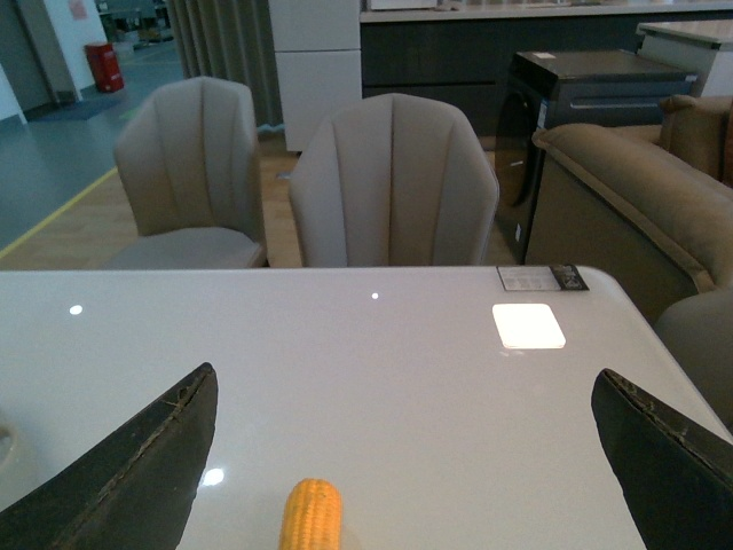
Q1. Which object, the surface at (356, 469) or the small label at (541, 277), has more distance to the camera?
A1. The small label at (541, 277).

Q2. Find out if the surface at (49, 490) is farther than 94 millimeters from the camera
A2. No.

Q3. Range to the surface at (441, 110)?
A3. 1002 millimeters.

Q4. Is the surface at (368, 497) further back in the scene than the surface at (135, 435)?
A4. Yes.

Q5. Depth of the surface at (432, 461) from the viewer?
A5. 479 millimeters.

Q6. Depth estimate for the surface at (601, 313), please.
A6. 693 millimeters.

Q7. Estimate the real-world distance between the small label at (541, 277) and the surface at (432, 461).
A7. 420 millimeters.

